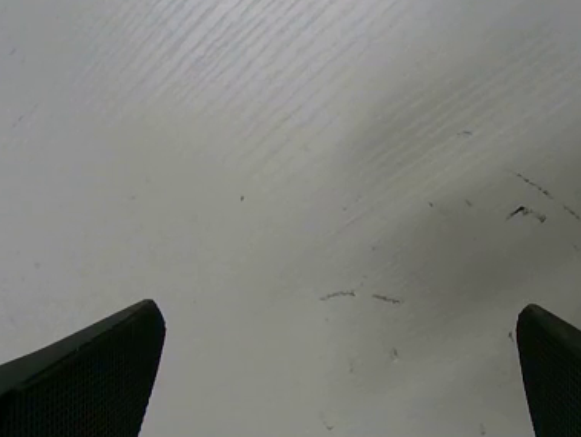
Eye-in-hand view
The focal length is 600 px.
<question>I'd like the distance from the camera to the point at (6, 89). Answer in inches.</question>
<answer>10.8 inches from the camera.</answer>
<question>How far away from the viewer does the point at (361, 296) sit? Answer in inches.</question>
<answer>Looks like 10.0 inches.</answer>
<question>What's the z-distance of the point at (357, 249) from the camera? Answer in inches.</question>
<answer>It's 9.8 inches away.</answer>
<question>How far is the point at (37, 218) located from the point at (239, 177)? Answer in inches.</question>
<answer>Just about 4.1 inches.</answer>
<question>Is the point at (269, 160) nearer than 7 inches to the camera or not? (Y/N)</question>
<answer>N.</answer>
